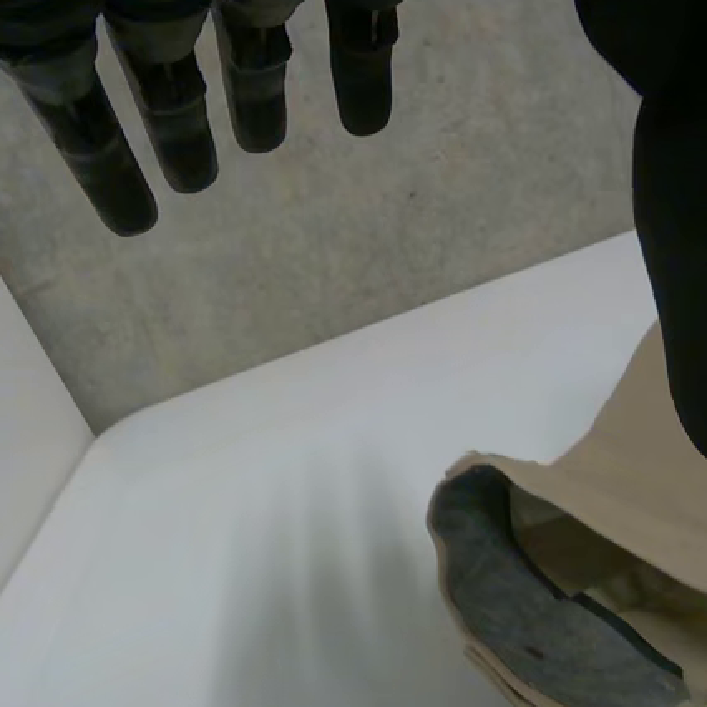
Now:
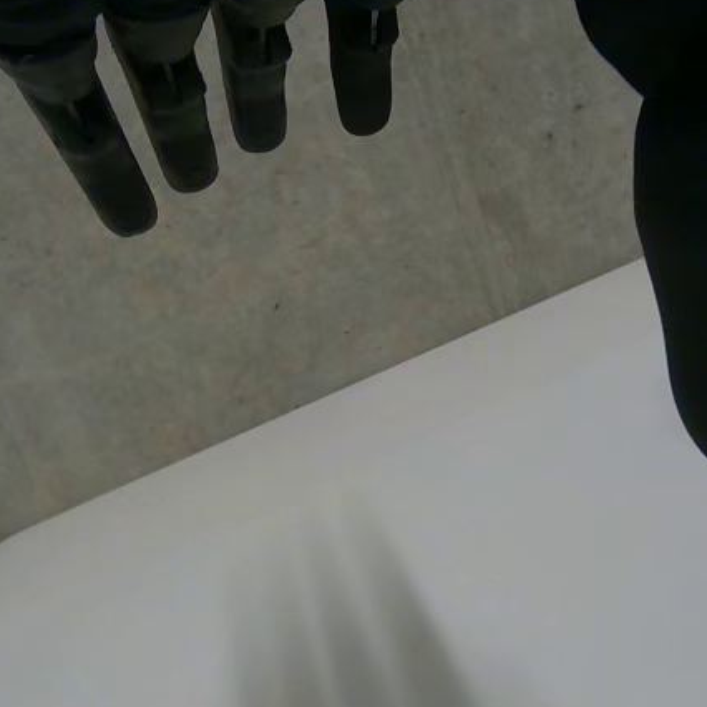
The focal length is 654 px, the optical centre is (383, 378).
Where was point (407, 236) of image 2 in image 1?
[556, 125]
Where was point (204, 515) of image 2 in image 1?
[337, 398]
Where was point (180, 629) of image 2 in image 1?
[329, 499]
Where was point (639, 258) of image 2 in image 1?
out of view
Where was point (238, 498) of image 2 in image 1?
[371, 384]
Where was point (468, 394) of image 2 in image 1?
[620, 293]
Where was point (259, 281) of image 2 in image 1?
[396, 165]
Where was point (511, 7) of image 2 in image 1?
out of view
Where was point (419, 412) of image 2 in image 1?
[564, 309]
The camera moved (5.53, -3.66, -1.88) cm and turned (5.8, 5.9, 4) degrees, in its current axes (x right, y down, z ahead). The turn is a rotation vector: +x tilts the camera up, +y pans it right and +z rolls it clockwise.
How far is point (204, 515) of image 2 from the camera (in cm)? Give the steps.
In image 1: (337, 398)
Lens distortion: small
With the camera's turn undone = (337, 398) rotated by (-5.8, -5.9, -4) degrees = (272, 471)
Parallax in x = 272 - 204 = 68 px
Pixels from centre = 272 - 383 = -111 px
Depth = (focal length * move right - pixels from centre * move ahead) / parallax = (654 * 5.53 - (-111) * (-1.88)) / 68 = (3616.62 - 208.68) / 68 = 3407.94 / 68 = 50.1 cm
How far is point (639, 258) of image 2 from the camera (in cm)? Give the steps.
In image 1: out of view, so can't triangulate
Depth by eye: about 69.1 cm
